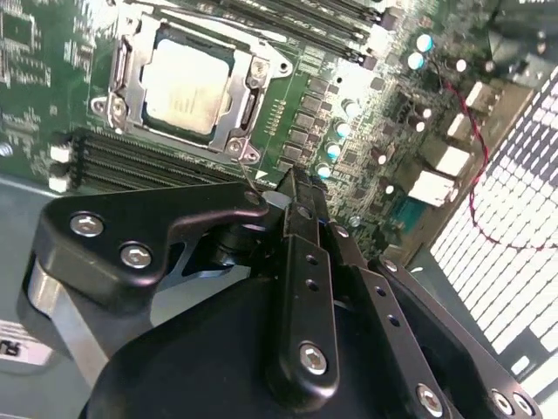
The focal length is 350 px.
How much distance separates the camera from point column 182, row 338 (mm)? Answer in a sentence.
Point column 182, row 338 has a depth from the camera of 62 mm.
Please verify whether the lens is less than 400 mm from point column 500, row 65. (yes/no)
Yes.
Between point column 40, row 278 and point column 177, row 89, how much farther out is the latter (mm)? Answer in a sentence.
How much farther point column 177, row 89 is than point column 40, row 278 from the camera: 120 mm.
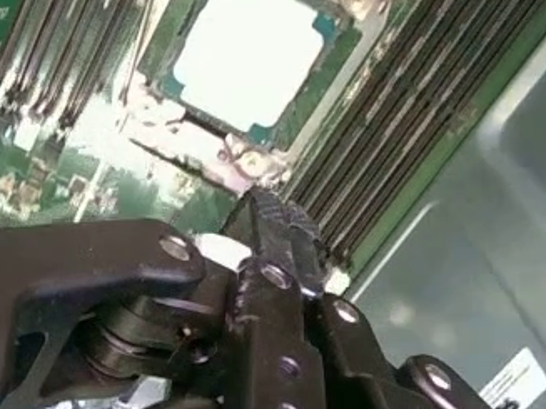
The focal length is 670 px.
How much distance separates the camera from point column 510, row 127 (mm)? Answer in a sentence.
Point column 510, row 127 has a depth from the camera of 255 mm.
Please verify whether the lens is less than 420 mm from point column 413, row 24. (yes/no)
Yes.
